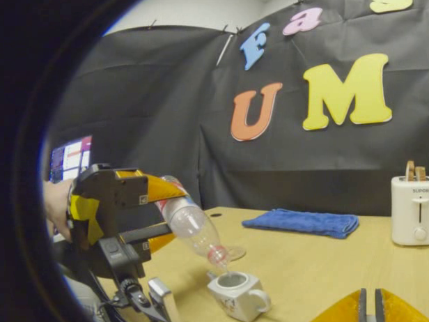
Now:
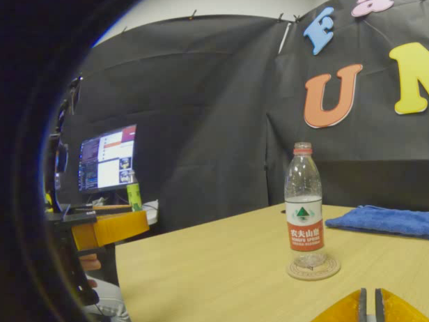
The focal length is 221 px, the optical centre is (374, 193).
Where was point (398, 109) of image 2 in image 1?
[305, 126]
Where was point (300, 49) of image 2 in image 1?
[235, 62]
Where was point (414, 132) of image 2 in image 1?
[317, 146]
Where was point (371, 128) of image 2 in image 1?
[284, 142]
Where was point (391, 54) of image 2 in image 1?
[305, 75]
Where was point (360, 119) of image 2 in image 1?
[275, 134]
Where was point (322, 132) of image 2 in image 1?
[244, 145]
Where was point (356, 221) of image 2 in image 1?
[264, 221]
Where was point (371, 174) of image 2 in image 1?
[282, 182]
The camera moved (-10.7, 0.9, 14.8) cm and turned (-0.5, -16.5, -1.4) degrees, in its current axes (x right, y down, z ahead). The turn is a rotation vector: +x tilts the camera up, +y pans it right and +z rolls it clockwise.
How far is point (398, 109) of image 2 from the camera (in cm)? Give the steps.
Match in image 1: (305, 126)
Lens distortion: too large to triangulate
Depth by eye ≈ 68.9 cm
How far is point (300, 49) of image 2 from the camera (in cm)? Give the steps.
Match in image 1: (235, 62)
Lens distortion: too large to triangulate
Depth by eye ≈ 93.2 cm
